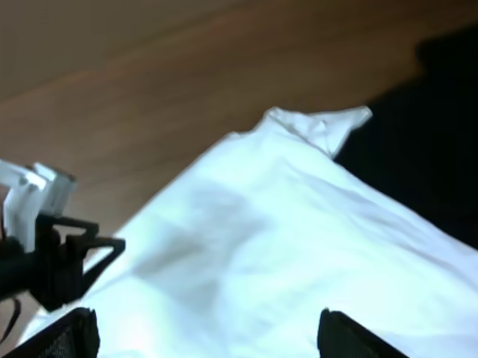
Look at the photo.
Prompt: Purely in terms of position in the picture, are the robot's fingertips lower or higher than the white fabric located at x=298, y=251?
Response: Lower.

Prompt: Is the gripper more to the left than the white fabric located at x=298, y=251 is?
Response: Yes.

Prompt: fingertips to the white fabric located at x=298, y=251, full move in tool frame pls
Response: 11.0 cm right / 17.4 cm down / 29.8 cm forward.

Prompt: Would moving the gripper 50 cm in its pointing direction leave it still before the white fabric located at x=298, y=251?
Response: No.

